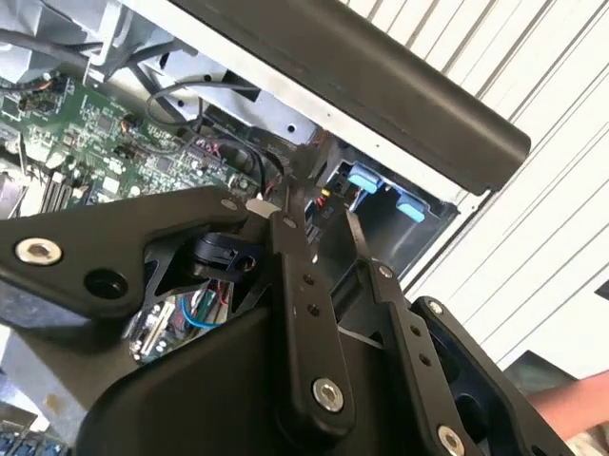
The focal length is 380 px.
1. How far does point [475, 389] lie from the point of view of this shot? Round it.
Roughly 9 cm from the viewpoint.
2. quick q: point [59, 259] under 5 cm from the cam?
No
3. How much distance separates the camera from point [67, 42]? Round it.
Its depth is about 25 cm.
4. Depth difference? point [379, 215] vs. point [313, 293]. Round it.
Point [379, 215] is 21 cm farther back.
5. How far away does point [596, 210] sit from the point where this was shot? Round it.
That's 37 cm.
